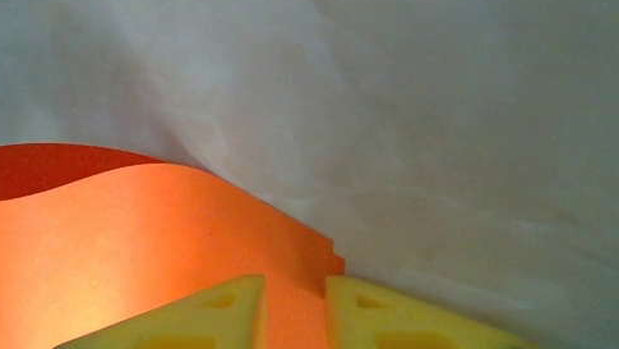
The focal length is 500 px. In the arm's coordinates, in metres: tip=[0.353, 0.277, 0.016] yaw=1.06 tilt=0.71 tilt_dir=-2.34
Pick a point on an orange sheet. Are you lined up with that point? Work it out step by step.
Orange sheet: at (70, 239)
Spot straight below the gripper: (297, 300)
Gap right in the picture ≈ -0.038 m
Gap up in the picture ≈ 0.009 m
Picture right, in the arm's axes = (cos(yaw), sin(yaw)) = (cos(1.06), sin(1.06)) = (0.489, 0.872)
Picture up, in the arm's axes = (-sin(yaw), cos(yaw)) = (-0.872, 0.489)
Move = gap right × picture right + gap up × picture up = -0.038 × (0.489, 0.872) + 0.009 × (-0.872, 0.489) = (-0.026, -0.029) m
Goal = tip + move = (0.353, 0.277) + (-0.026, -0.029) = (0.327, 0.248) m
Distance to move = √((-0.026)² + (-0.029)²) = 0.039 m
Lined up (within 0.02 m)? 0.039 ≥ 0.02, so no
